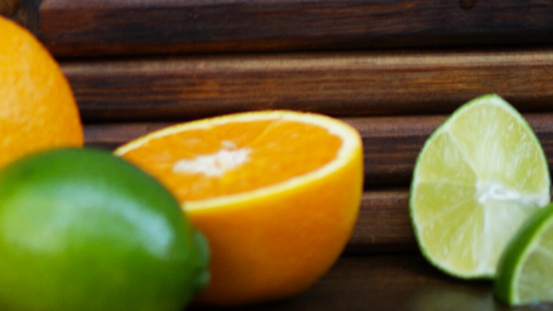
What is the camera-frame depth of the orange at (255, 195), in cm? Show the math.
Edge pixels: (116, 152), (362, 152)
Physical size parallel to the image plane ≈ 6.7 cm
Size in pixels = 362 − 116 = 246 px
Focal length ≈ 5780 px
Distance = focal length × physical size ÷ size in pixels = 5780 × 6.7 ÷ 246 = 157.4 cm
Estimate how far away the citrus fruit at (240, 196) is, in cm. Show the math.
Edge pixels: (117, 152), (362, 152)
Physical size parallel to the image plane ≈ 6.7 cm
Size in pixels = 362 − 117 = 245 px
Distance = focal length × physical size ÷ size in pixels = 5780 × 6.7 ÷ 245 = 158.1 cm
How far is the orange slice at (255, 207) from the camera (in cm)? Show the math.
Edge pixels: (117, 152), (362, 152)
Physical size parallel to the image plane ≈ 6.7 cm
Size in pixels = 362 − 117 = 245 px
Distance = focal length × physical size ÷ size in pixels = 5780 × 6.7 ÷ 245 = 158.1 cm
